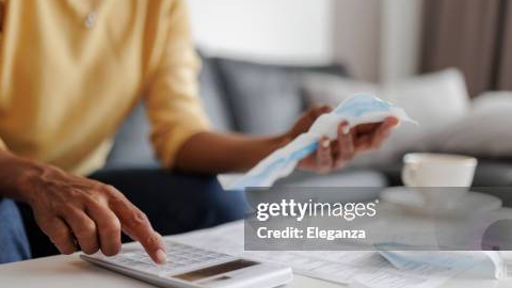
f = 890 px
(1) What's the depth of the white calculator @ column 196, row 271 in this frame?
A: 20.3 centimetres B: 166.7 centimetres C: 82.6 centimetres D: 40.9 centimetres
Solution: C: 82.6 centimetres
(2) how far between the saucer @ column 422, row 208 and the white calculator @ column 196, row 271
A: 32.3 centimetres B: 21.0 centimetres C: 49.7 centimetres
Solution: A: 32.3 centimetres
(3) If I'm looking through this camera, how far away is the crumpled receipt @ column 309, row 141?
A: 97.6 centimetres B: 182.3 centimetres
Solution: A: 97.6 centimetres
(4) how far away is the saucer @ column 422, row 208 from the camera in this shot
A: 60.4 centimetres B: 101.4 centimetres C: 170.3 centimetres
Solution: B: 101.4 centimetres
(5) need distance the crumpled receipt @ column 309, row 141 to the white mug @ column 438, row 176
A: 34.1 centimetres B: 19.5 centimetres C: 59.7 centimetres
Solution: B: 19.5 centimetres
